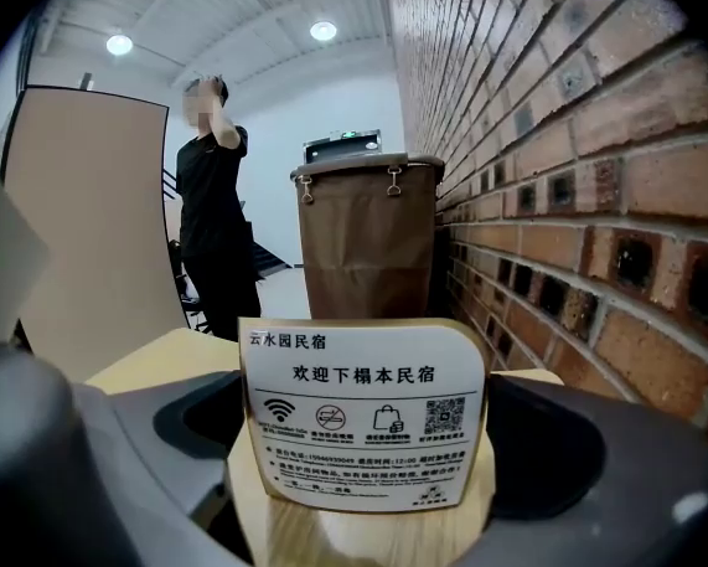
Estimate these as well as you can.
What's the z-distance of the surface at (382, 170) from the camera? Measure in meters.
0.395
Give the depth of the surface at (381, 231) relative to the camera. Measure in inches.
17.4
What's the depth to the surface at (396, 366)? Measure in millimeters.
70
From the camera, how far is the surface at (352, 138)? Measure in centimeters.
357.5
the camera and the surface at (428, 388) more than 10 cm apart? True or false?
False.
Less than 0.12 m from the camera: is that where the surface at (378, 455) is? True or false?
True.
